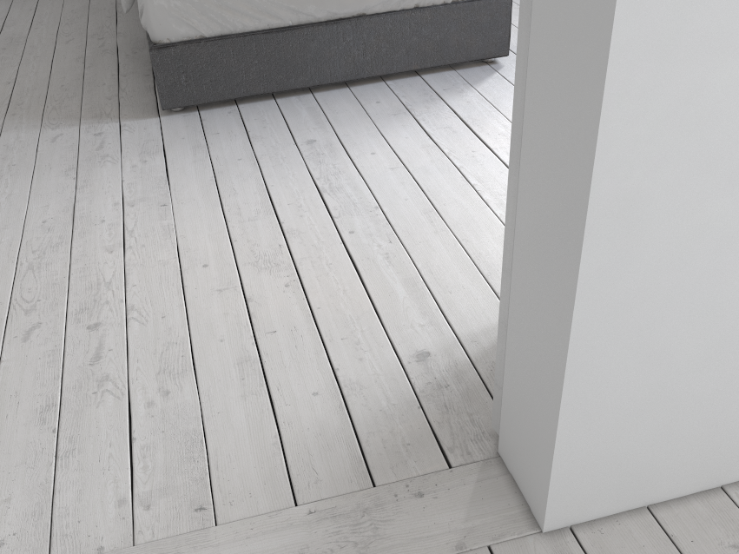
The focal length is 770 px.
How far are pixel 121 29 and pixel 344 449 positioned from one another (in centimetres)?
358

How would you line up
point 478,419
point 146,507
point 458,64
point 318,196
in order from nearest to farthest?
point 146,507, point 478,419, point 318,196, point 458,64

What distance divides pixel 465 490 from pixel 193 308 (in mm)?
996

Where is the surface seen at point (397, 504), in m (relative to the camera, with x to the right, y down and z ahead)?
(0.06, 0.48, 1.63)

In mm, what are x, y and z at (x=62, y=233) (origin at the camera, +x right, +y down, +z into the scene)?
(-1058, -151, 2620)

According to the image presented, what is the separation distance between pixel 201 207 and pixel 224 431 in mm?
1119

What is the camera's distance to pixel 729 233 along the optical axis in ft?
4.07

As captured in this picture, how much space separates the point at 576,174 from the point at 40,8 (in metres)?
4.82

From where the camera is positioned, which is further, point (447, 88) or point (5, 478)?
point (447, 88)

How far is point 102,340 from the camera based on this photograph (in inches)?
84.1

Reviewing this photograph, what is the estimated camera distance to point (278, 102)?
348 centimetres

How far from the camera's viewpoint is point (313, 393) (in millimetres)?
1926

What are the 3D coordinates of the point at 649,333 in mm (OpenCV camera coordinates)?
(472, 95, 1320)

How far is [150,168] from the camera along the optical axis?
9.83 ft

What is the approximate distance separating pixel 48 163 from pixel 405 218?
152cm

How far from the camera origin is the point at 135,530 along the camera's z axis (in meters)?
1.61

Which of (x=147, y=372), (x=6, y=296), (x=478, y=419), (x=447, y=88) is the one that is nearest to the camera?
(x=478, y=419)

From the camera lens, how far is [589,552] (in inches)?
60.2

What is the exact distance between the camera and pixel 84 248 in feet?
8.30

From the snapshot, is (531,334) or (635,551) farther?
(635,551)

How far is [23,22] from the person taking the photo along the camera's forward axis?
473 centimetres

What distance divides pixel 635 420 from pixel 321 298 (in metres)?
1.04

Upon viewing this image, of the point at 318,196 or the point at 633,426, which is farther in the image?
the point at 318,196
